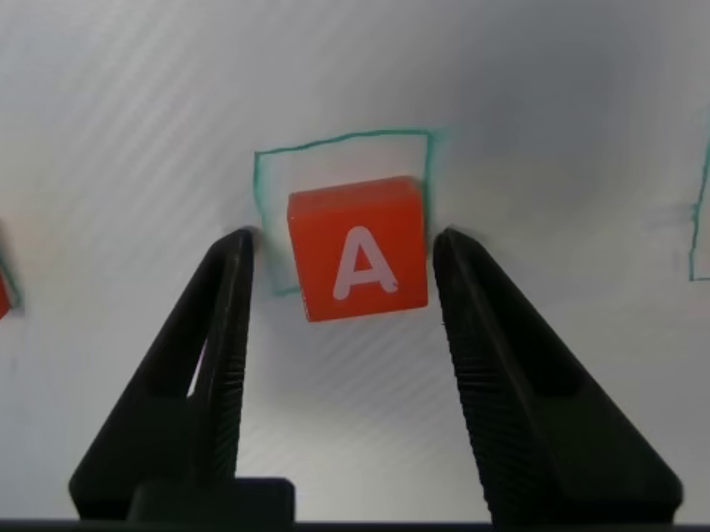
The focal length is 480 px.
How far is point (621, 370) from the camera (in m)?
0.139
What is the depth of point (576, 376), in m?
0.079
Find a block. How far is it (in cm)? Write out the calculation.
Pixel: (357, 247)
Edge pixels: (351, 183), (369, 313)
Apparent size = sqrt((369 - 351)^2 + (313 - 183)^2) = 131 px
True size: about 3.1 cm
Depth = focal length * true size / apparent size = 480 * 3.1 / 131 = 11.4 cm
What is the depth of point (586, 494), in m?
0.061
